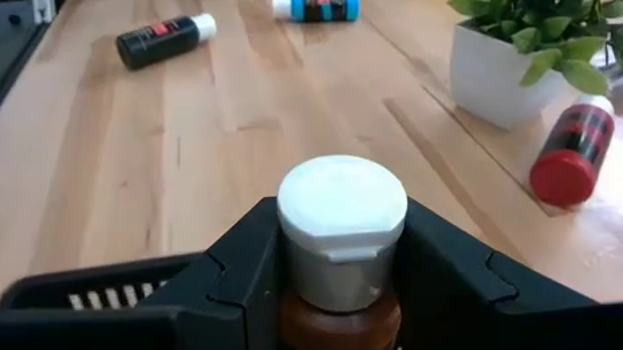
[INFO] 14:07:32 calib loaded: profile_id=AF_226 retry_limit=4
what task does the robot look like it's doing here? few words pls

picking up bottles from a table

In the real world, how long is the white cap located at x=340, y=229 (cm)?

3.4 centimetres.

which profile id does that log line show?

The profile id is AF_226.

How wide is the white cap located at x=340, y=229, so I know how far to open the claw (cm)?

2.3 centimetres.

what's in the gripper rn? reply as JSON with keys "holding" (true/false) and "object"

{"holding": true, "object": "brown bottle with a white cap"}

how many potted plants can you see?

There is one potted plant.

